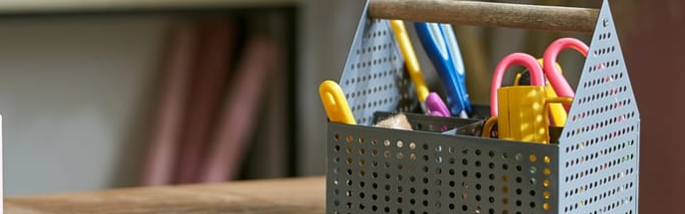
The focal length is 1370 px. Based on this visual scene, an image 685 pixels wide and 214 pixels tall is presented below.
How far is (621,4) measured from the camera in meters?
2.08

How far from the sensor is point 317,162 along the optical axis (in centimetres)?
263

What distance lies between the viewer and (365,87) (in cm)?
108

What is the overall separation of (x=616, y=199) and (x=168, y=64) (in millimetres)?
1842

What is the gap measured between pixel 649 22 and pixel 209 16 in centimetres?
95

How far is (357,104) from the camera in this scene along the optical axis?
42.4 inches

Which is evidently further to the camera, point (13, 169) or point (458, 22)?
point (13, 169)

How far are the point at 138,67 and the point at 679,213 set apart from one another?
3.88 ft

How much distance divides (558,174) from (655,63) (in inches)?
52.2

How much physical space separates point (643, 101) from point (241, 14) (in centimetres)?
87

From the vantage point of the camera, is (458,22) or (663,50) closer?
(458,22)

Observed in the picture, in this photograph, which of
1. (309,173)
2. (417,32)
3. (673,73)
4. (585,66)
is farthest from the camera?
(309,173)

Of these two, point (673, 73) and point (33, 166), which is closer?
point (673, 73)

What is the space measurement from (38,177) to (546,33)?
124cm

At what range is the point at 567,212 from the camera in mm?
940

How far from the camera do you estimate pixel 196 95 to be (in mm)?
2762

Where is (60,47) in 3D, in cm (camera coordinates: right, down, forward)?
(-57, -12, 276)

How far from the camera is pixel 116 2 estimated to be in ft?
7.91

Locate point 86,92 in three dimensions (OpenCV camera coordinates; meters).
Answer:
(-0.53, -0.03, 2.82)

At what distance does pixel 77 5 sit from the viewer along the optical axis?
7.85ft

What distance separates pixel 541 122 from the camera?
96 cm

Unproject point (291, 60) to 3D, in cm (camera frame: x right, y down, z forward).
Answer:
(-10, -9, 259)

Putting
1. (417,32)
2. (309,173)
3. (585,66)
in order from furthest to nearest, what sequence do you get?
(309,173) > (417,32) > (585,66)
